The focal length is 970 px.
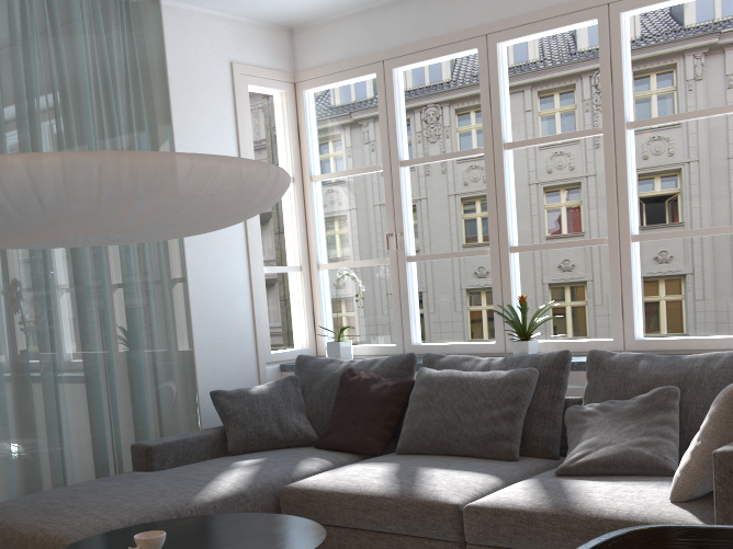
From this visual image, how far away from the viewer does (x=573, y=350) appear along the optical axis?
4.86 metres

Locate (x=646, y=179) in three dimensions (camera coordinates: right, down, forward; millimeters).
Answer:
(17399, -5897, 60393)

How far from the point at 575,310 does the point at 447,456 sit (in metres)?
60.3

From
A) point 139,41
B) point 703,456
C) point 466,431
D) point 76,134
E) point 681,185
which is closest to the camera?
point 703,456

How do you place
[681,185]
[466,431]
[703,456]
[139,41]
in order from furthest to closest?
[681,185] > [139,41] > [466,431] > [703,456]

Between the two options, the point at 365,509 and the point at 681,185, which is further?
the point at 681,185

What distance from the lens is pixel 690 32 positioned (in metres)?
58.5

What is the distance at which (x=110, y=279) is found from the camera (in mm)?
4949

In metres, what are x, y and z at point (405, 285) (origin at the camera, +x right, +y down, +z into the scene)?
(0.22, 0.07, 5.55)

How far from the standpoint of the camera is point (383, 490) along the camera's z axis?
12.4 ft

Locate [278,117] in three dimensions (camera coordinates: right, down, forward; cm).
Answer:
(-376, -666, 4327)

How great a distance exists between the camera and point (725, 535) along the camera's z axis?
6.30 ft

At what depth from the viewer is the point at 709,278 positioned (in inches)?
2274

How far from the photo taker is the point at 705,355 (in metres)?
3.85

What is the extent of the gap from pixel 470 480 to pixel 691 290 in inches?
2283

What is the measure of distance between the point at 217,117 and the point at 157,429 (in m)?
1.75

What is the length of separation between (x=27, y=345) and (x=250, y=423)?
1.10m

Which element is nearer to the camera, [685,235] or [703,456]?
[703,456]

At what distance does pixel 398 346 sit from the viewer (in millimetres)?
5590

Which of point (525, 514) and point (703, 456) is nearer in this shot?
point (703, 456)

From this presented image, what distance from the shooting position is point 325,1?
5.54 meters

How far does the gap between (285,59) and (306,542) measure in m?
3.80

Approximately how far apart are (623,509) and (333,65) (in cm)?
350
